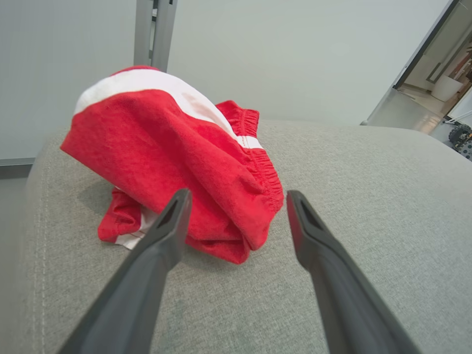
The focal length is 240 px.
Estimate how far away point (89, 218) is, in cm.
21.8
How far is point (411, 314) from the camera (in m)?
0.22
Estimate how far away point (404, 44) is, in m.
0.88
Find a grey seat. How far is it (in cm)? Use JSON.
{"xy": [438, 232], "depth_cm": 32.9}
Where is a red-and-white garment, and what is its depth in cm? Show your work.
Position in the image: (163, 141)
Opposite edges: (69, 132), (278, 209)
Apparent size = √((278 - 69)² + (209 - 132)²) = 223 px
Actual size ≈ 16.8 cm
Depth = focal length × actual size / apparent size = 240 × 16.8 / 223 = 18.1 cm
